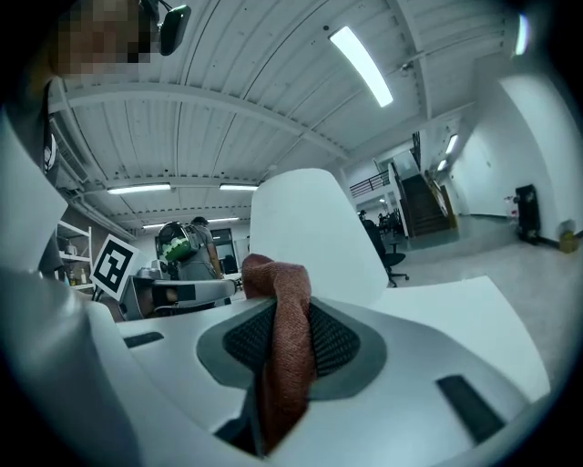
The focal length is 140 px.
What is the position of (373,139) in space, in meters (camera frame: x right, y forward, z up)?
(1.835, 2.509, 2.009)

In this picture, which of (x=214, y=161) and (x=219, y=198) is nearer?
(x=214, y=161)

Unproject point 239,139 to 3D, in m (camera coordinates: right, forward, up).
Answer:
(-0.900, 1.996, 1.504)

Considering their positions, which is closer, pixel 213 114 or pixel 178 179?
pixel 213 114

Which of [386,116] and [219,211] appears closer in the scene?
[386,116]

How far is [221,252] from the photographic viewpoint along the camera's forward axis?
5.449 m

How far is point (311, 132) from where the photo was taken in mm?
2140

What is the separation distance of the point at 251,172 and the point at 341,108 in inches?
91.54

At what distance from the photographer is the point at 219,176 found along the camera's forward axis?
287.2cm

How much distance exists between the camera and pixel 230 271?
4309 millimetres

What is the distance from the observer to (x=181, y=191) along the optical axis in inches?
112.69

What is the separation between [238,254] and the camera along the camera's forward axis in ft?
18.342

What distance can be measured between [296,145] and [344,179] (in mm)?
1501

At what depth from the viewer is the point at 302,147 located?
2.622 metres

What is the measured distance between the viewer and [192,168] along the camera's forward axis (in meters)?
2.278

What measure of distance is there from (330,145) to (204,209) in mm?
4394

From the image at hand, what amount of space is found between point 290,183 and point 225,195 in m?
4.315
